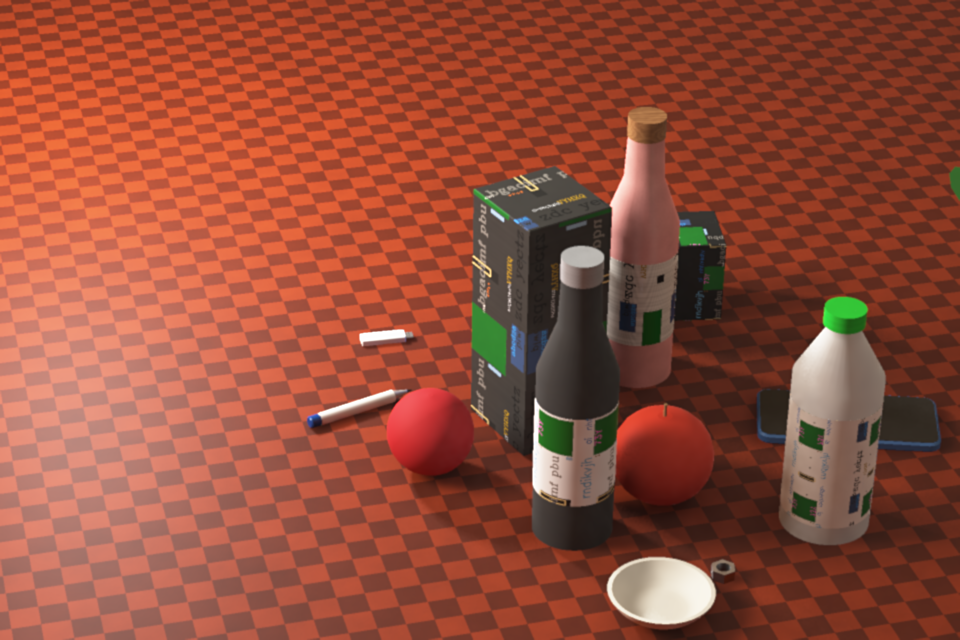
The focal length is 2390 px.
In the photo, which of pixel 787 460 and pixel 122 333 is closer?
pixel 787 460

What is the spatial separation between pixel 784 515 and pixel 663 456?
103mm

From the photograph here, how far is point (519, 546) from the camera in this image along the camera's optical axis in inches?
69.19

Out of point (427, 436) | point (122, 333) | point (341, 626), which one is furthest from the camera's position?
point (122, 333)

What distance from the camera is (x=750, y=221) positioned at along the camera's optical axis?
218.3cm

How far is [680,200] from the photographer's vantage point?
7.270 feet

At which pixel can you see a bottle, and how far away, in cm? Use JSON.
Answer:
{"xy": [833, 431], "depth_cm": 171.2}

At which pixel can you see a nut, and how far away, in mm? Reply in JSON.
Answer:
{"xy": [723, 571], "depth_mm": 1733}

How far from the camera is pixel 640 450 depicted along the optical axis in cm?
176.5

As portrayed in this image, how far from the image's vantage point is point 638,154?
1851mm

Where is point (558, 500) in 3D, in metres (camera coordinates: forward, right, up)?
(1.733, 0.057, -0.131)

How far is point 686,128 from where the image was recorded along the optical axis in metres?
2.342

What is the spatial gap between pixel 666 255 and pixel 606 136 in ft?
1.505

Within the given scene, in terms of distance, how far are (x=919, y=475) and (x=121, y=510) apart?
60.8cm

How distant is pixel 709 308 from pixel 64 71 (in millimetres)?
778

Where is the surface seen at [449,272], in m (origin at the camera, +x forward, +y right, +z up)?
(2.098, -0.027, 0.042)

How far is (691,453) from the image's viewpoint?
5.790 ft

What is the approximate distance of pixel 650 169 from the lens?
1.855 metres

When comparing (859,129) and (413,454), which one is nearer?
(413,454)
